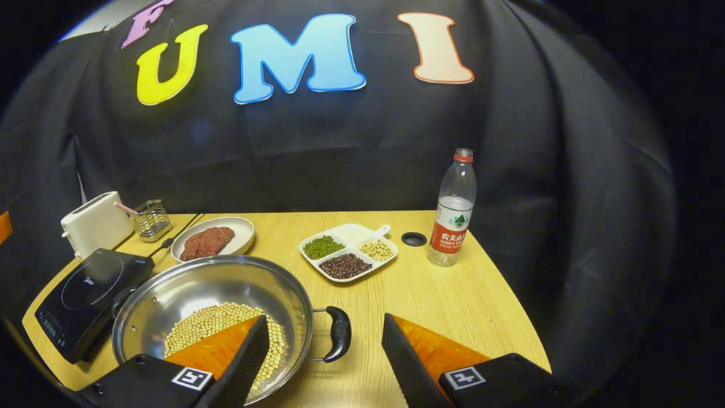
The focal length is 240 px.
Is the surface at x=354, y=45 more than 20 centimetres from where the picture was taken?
yes
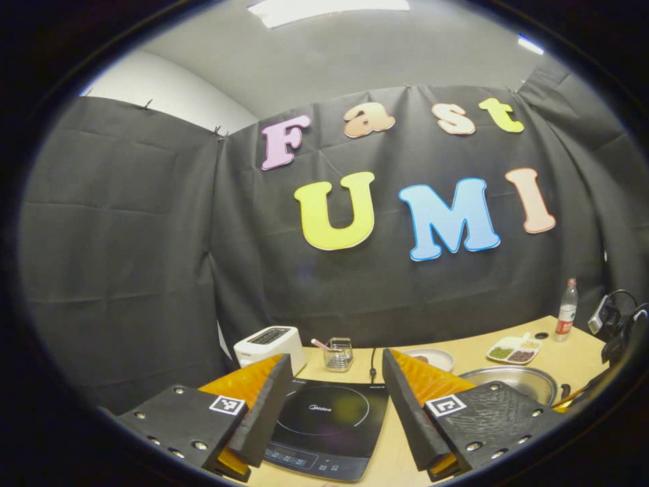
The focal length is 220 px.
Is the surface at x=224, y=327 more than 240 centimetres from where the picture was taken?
no
